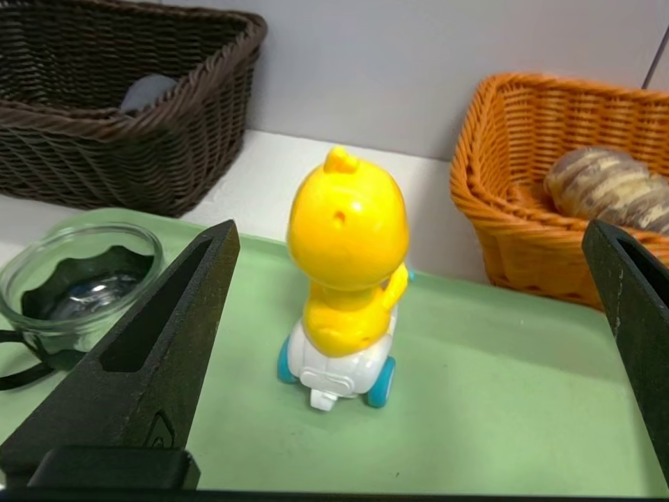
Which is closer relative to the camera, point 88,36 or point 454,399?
point 454,399

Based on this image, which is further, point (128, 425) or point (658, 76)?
point (658, 76)

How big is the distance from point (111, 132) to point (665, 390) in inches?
11.26

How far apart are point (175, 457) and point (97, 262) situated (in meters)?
0.245

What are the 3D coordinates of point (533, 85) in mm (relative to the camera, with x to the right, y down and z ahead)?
(153, -127, 338)

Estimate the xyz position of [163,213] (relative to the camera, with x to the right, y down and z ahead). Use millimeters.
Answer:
(-128, -28, 353)

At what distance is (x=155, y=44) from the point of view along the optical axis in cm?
42.4

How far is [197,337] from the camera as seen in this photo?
0.101 metres

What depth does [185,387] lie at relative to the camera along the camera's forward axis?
3.67 inches

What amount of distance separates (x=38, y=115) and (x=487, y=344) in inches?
11.69

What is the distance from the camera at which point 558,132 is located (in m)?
0.347

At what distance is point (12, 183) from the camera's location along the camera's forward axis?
37.3 cm

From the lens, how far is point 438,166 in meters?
0.417

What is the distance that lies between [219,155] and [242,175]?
0.033m

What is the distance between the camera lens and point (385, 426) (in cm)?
22.9

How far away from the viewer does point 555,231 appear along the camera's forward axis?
0.208 metres

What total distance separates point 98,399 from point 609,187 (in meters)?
0.313

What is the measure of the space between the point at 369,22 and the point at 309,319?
0.269m

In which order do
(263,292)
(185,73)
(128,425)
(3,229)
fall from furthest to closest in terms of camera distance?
(185,73) > (3,229) > (263,292) > (128,425)

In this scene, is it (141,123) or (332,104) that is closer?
(141,123)

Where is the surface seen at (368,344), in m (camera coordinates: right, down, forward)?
(0.017, 0.045, 0.217)

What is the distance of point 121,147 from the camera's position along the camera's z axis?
0.921 ft

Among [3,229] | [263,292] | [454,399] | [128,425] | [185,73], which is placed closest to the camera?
[128,425]
